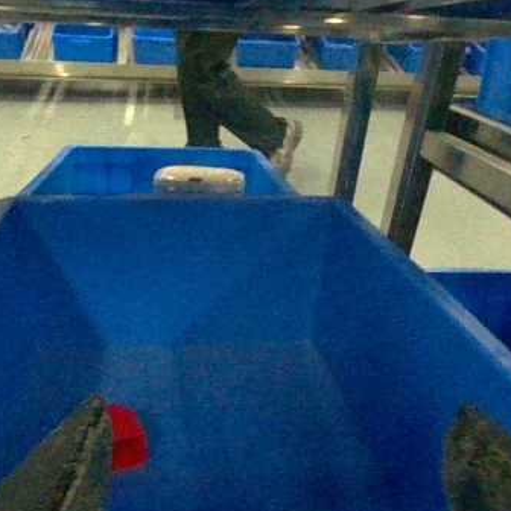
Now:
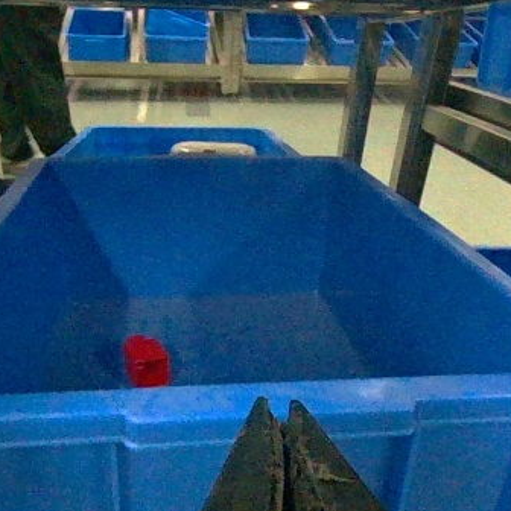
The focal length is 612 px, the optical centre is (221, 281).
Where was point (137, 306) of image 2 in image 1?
[113, 357]
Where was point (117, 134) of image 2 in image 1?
[98, 154]
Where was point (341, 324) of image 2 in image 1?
[336, 382]
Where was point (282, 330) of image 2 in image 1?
[271, 389]
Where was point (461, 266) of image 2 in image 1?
[480, 358]
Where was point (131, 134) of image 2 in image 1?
[113, 154]
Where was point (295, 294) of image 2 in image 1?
[286, 343]
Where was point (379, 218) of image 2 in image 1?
[381, 277]
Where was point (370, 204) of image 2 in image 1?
[370, 258]
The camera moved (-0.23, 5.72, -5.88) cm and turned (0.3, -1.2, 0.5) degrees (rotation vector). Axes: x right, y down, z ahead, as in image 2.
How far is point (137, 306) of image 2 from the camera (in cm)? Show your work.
Same point in image 1: (113, 357)
Lens distortion: small
Corrected for the turn = (113, 357) rotated by (-0.3, 1.2, -0.5) degrees = (127, 361)
Disparity in y = 361 - 306 = 55 px
Pixels from centre = 361 - 281 = 80 px
Depth = (focal length · move down - pixels from centre · move ahead) / disparity = (612 · 5.72 - 80 · (-5.88)) / 55 = (3500.64 - (-470.4)) / 55 = 3971.04 / 55 = 72.2 cm
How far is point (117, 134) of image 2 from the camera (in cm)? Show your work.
Same point in image 1: (98, 154)
Lens distortion: small
Corrected for the turn = (98, 154) rotated by (-0.3, 1.2, -0.5) degrees = (110, 159)
Disparity in y = 159 - 134 = 25 px
Pixels from centre = 159 - 281 = -122 px
Depth = (focal length · move down - pixels from centre · move ahead) / disparity = (612 · 5.72 - (-122) · (-5.88)) / 25 = (3500.64 - 717.36) / 25 = 2783.28 / 25 = 111.3 cm
